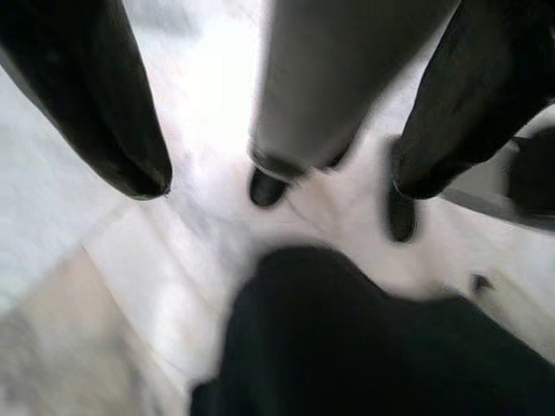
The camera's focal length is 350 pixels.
Q1. the depth at the spot at (x=120, y=139)? (in cm)
A1. Roughly 6.9 cm.

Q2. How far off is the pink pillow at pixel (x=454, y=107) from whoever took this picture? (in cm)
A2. I don't see a pink pillow.

Q3. Is there a pale marble floor in this image? Return a boolean.
A3. True

